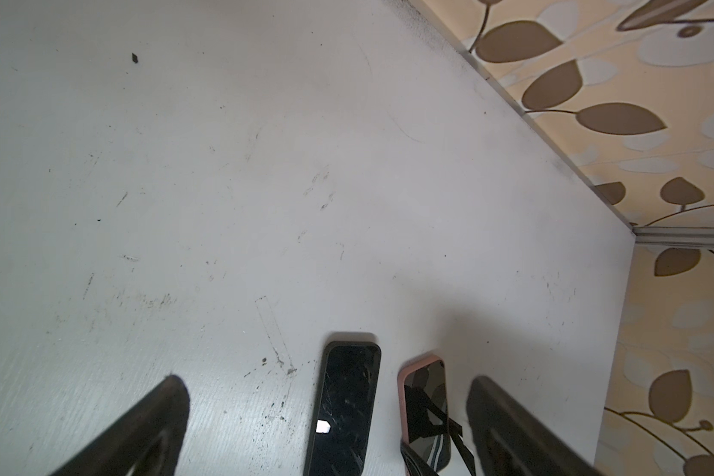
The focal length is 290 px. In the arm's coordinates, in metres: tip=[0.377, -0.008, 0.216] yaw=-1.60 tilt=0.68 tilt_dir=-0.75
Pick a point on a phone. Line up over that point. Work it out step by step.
Phone: pixel (342, 416)
Where the gripper would land: (225, 293)
Gap right in the picture ≈ 0.127 m
Gap up in the picture ≈ -0.139 m
Picture right, in the arm's axes = (cos(yaw), sin(yaw)) = (cos(-1.60), sin(-1.60)) = (-0.029, -1.000)
Picture up, in the arm's axes = (-sin(yaw), cos(yaw)) = (1.000, -0.029)
Move = gap right × picture right + gap up × picture up = 0.127 × (-0.029, -1.000) + (-0.139) × (1.000, -0.029) = (-0.143, -0.123) m
Goal = tip + move = (0.377, -0.008) + (-0.143, -0.123) = (0.234, -0.131) m
Length of the move = √((-0.143)² + (-0.123)²) = 0.189 m
Lined up already (within 0.02 m)? 0.189 ≥ 0.02, so no
